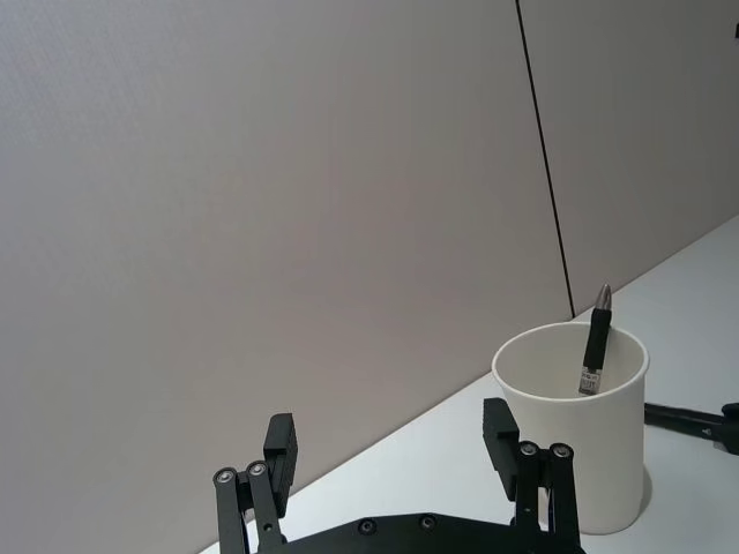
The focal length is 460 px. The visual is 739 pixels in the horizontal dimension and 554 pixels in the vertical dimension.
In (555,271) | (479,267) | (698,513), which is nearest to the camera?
(698,513)

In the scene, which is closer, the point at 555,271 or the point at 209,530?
the point at 209,530

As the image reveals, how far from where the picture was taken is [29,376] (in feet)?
0.942

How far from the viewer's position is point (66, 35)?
0.275 meters

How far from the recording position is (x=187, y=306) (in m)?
0.328

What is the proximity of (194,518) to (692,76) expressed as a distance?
74.6cm

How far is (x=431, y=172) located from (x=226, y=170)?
7.13 inches

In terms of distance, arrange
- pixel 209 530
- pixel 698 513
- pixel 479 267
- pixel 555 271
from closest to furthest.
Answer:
pixel 698 513 < pixel 209 530 < pixel 479 267 < pixel 555 271

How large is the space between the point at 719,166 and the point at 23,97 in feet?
2.635

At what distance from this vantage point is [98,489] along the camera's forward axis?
0.314 m

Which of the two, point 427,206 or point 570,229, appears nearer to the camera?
point 427,206

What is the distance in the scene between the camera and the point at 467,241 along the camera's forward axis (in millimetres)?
445

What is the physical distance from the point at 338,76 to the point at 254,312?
0.198 metres

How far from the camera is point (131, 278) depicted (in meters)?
0.309

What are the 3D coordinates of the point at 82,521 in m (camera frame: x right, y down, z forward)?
(-0.199, 0.173, 0.311)

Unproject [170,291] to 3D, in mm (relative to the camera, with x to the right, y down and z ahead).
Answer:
(-143, 15, 322)

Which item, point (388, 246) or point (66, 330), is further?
point (388, 246)

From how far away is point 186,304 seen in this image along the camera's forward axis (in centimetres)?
32.8

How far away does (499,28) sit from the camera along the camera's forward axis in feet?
1.413

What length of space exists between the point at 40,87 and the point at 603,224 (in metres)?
0.550

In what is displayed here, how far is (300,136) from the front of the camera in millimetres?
353

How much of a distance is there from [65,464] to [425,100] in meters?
0.391

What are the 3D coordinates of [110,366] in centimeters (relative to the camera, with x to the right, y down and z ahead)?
(-17.9, 6.6, 30.9)
